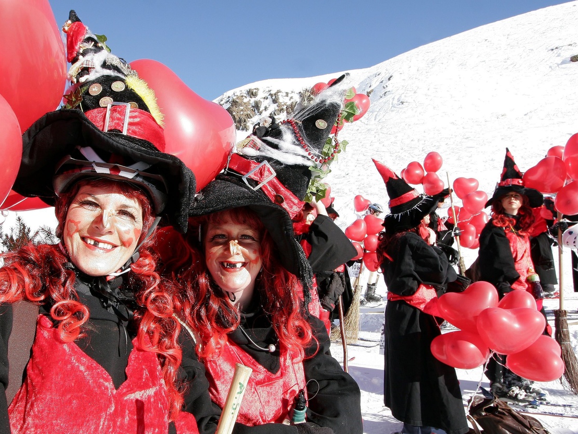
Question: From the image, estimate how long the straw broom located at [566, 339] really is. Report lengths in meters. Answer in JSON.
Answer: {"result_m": 1.4}

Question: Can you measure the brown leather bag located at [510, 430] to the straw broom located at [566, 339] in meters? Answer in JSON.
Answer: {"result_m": 1.3}

